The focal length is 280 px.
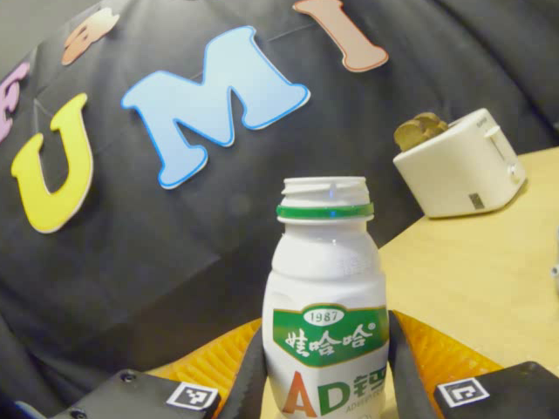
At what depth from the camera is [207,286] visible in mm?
547

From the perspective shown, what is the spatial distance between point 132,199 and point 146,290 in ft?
0.741

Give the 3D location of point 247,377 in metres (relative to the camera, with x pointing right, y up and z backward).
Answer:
(-0.015, -0.070, -0.085)

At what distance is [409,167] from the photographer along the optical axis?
48.4 centimetres

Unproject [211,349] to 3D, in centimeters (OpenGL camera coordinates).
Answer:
(-3.2, -6.8, -10.4)

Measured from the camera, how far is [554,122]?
40.0 cm

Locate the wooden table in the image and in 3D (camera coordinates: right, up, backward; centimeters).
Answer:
(506, 287), at (22.9, -9.8, -20.8)

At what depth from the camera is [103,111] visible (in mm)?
553

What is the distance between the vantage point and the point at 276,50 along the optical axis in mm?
549

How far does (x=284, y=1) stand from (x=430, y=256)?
2.556ft

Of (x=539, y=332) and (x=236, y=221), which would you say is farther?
(x=236, y=221)

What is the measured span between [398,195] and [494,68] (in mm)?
487

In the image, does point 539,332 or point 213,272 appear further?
point 213,272

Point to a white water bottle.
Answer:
(327, 313)

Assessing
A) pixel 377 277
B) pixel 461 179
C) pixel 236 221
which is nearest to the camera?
pixel 377 277

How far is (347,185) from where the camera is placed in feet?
0.327

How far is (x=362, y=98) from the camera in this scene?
1.791 feet

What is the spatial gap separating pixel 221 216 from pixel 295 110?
28.9 cm

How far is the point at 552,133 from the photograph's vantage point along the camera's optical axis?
421 mm
